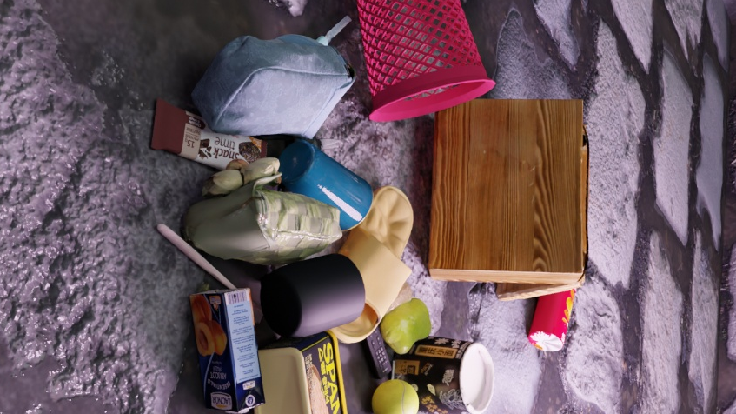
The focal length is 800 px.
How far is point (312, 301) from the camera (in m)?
0.89
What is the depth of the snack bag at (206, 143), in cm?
89.9
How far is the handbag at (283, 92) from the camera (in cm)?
92.1
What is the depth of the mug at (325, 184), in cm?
99.9
